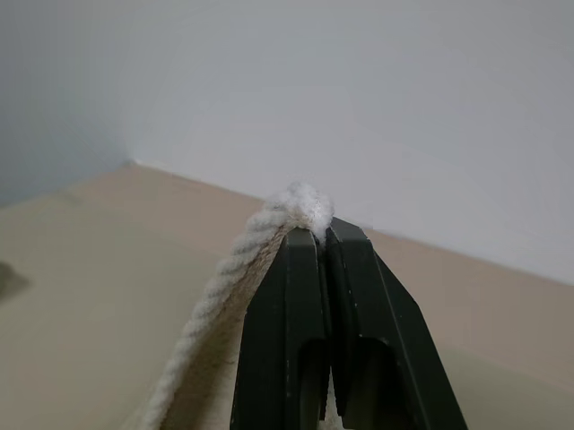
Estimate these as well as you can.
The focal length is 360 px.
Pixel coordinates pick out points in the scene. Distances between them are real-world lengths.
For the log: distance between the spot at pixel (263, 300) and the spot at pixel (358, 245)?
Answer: The spot at pixel (263, 300) and the spot at pixel (358, 245) are 2.4 cm apart.
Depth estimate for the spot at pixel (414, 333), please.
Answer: The camera's distance to the spot at pixel (414, 333) comes out to 6.1 cm.
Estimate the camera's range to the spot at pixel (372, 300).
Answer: Along the camera's viewing axis, the spot at pixel (372, 300) is 6.4 cm out.
